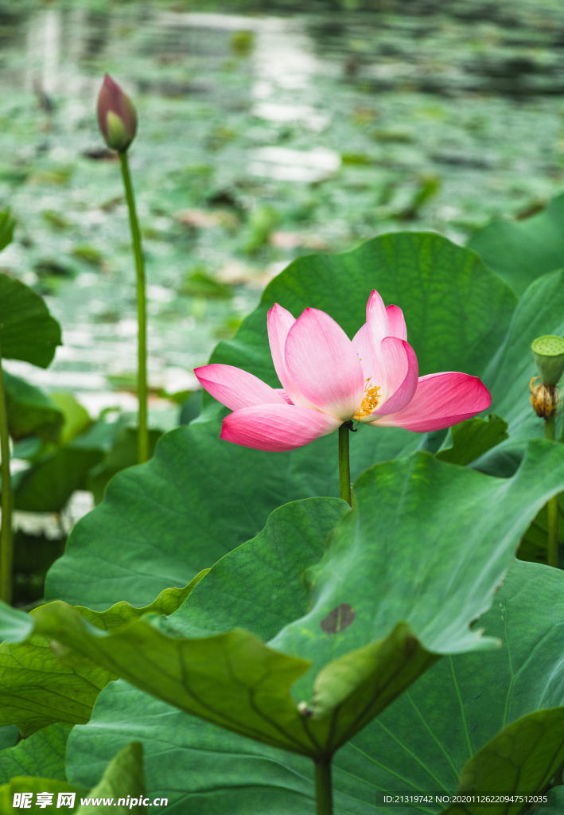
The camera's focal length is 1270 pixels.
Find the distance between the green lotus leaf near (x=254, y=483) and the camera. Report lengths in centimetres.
112.9 cm.
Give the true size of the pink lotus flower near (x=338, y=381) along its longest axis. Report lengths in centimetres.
19.5 cm.
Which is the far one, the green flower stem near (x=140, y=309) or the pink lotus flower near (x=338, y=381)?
The green flower stem.
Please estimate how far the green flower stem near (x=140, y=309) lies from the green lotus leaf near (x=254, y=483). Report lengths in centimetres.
27.2 cm.
